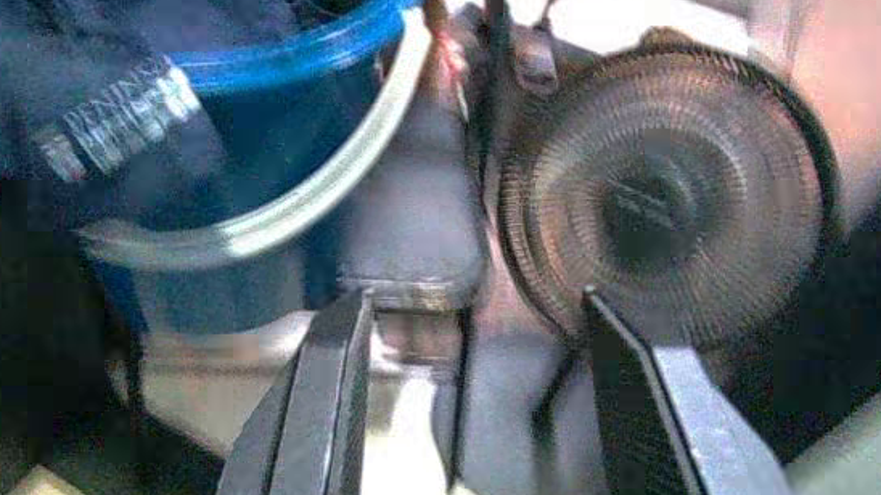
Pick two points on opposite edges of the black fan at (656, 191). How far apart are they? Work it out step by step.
True size ≈ 30.6 cm
Edge pixels: (502, 177), (835, 209)
Apparent size = √((835 − 502)² + (209 − 177)²) = 335 px
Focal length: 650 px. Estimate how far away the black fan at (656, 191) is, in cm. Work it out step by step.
Depth = focal length × true size / apparent size = 650 × 30.6 / 335 = 59.4 cm
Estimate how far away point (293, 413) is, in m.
0.079
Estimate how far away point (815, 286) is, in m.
0.562
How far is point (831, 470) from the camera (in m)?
0.356
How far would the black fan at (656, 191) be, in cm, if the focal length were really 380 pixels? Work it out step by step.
Depth = focal length × true size / apparent size = 380 × 30.6 / 335 = 34.7 cm
